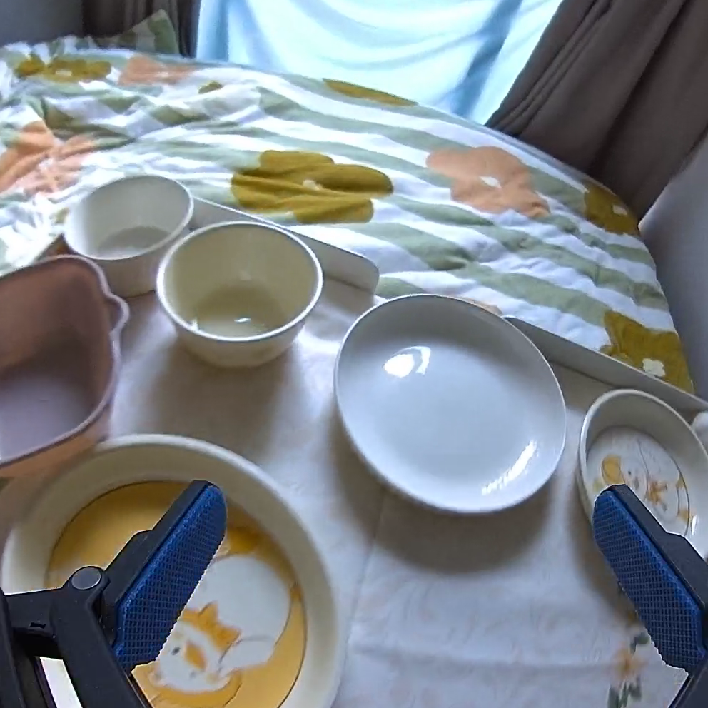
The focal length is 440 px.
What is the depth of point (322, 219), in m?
0.697
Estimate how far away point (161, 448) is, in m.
0.224
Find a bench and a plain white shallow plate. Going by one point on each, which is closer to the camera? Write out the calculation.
Bench: pixel (447, 639), depth ≈ 23.9 cm
Plain white shallow plate: pixel (451, 403), depth ≈ 34.5 cm
Comparison: 23.9 < 34.5
Closer: bench
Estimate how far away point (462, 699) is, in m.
0.215
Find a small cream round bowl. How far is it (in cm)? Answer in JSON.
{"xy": [130, 232], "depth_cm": 32.4}
